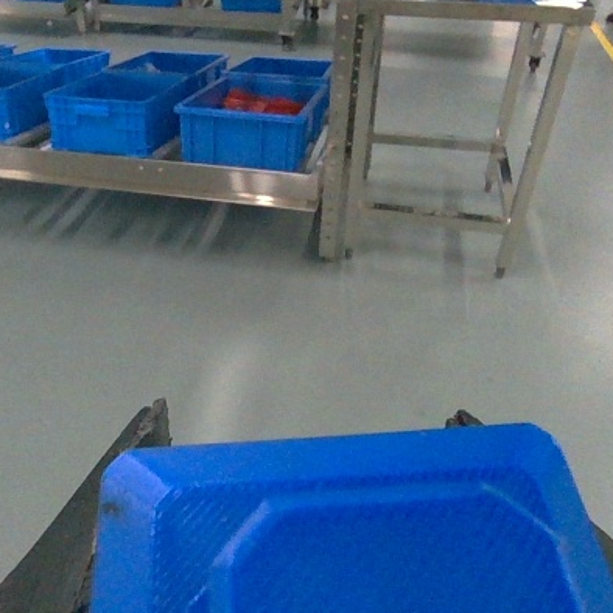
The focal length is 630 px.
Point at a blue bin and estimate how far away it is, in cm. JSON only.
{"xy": [111, 111], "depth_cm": 175.5}
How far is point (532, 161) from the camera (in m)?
1.658
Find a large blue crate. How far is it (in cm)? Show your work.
Location: (436, 542)
Opposite edges: (98, 539), (596, 539)
Span in pixels = 596 - 98 = 498 px
Physical span ~ 5.0 cm
Distance from the camera = focal length * physical span / span in pixels = 630 * 5.0 / 498 = 6.3 cm
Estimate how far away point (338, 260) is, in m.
2.004
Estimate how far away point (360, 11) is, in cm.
153.0
